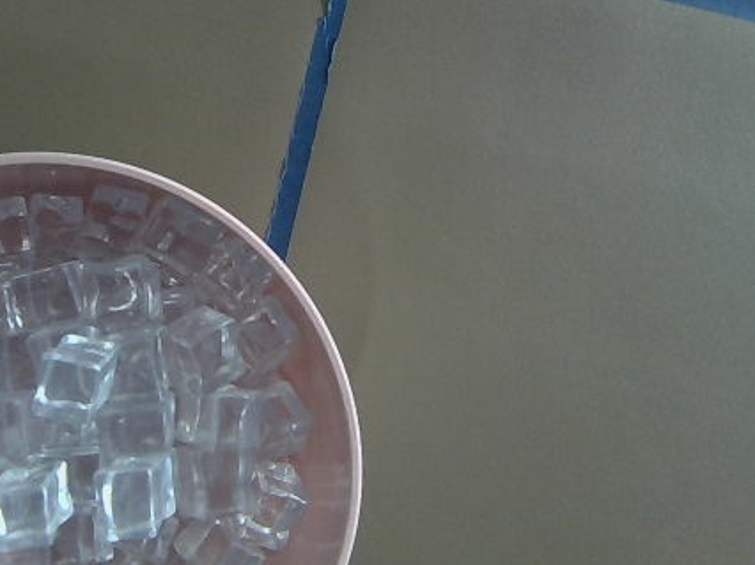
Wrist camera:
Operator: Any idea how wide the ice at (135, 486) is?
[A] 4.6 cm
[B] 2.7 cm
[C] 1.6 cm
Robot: B
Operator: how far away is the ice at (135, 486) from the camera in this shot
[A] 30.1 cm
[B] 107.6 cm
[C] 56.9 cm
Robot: A
